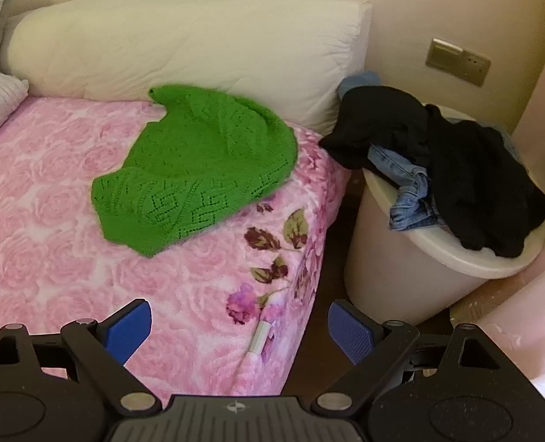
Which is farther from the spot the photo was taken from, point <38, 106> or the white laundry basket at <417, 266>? The more distant is point <38, 106>.
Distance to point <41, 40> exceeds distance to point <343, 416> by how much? My estimate is 24.8 in.
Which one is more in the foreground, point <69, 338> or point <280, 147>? The nearer one is point <69, 338>.
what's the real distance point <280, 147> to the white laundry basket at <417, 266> Just about 14.8 in.
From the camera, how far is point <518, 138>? That's 27.4 in.
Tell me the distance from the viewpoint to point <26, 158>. It's 26.6 in away.
